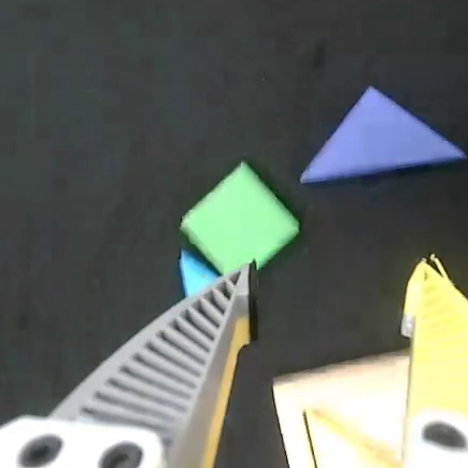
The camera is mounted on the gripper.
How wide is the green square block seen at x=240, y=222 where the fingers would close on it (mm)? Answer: 39 mm
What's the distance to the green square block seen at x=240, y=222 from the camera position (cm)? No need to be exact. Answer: 20 cm
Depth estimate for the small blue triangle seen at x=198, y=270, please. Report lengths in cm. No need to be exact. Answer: 20 cm
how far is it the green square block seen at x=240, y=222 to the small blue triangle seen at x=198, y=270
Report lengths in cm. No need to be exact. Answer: 3 cm
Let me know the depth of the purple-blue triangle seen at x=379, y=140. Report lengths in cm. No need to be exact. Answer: 20 cm
